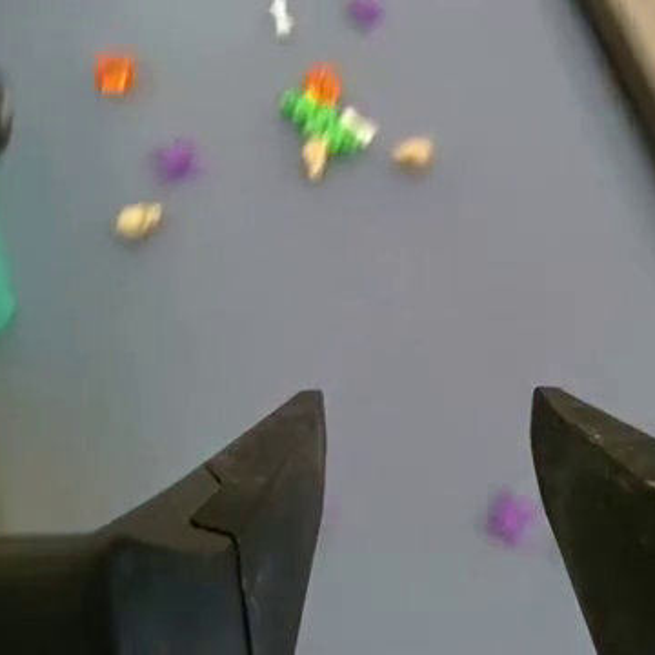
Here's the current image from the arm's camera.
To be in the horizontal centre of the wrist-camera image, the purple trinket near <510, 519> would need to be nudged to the left.
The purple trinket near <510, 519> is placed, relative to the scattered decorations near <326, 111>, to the right in this shot.
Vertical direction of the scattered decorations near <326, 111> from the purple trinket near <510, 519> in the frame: up
